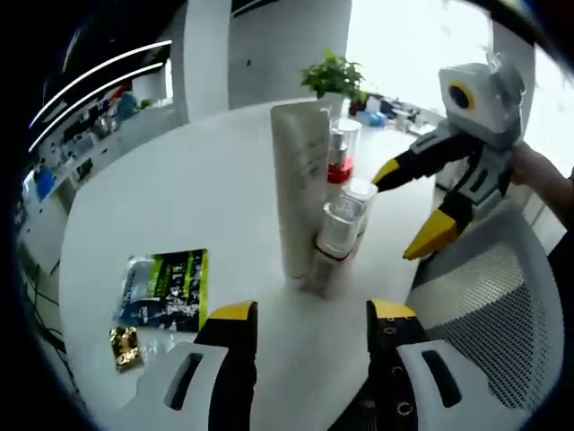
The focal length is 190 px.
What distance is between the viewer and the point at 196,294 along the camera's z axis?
18.9 cm

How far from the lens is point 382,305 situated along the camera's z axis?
92 mm

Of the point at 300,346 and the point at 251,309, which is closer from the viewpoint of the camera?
the point at 251,309

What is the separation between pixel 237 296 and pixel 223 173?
0.292 m

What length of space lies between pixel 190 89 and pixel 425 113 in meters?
2.660

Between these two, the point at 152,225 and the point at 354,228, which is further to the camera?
the point at 152,225

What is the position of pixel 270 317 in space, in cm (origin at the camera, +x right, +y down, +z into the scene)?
(-3.7, 10.2, 18.2)

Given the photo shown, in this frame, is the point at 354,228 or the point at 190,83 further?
the point at 190,83

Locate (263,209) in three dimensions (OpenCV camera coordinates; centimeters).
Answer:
(-6.9, -1.9, 30.7)

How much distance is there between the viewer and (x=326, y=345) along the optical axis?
0.162m

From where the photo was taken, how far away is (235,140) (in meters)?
0.548

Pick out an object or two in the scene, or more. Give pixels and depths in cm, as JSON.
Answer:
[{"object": "tube", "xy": [301, 193], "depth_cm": 11.5}, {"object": "small bottle", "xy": [335, 238], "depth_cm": 13.6}, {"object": "green packet", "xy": [170, 287], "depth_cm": 18.8}, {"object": "pump bottle", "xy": [340, 153], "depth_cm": 14.6}]

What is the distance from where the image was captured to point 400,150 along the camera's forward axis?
575 millimetres

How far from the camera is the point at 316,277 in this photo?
177 mm

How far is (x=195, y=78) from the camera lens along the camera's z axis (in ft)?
5.302

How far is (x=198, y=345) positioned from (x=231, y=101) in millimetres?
3346

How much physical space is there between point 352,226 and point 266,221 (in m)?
0.183

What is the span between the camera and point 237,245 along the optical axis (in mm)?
250
